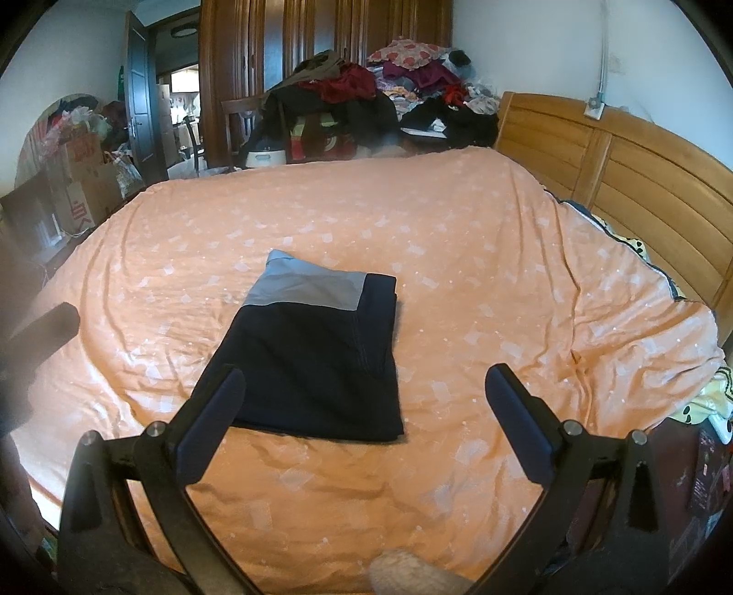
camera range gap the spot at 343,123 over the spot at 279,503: 49 inches
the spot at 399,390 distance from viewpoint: 14 inches
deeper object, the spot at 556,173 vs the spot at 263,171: the spot at 263,171
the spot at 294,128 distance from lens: 58 inches
